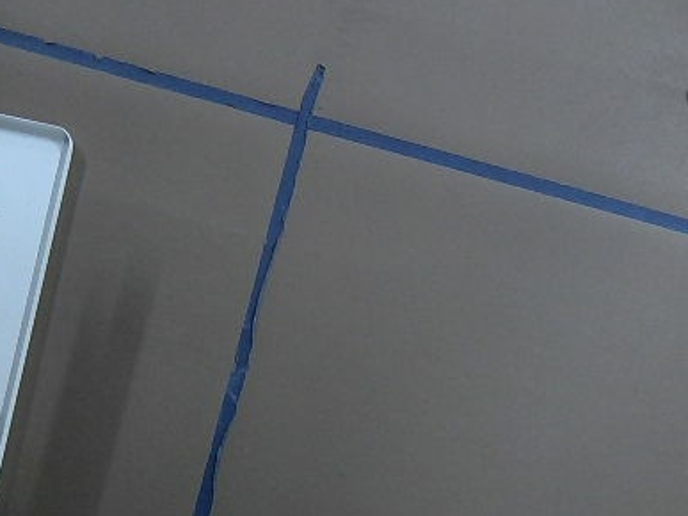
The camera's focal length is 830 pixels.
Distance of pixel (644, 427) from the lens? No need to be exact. 54cm
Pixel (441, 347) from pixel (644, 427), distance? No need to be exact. 15cm
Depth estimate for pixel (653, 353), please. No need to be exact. 54cm
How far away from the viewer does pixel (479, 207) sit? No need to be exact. 54cm
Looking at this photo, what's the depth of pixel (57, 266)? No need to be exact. 51cm
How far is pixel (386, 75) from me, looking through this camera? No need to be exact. 54cm
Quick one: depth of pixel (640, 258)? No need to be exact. 55cm
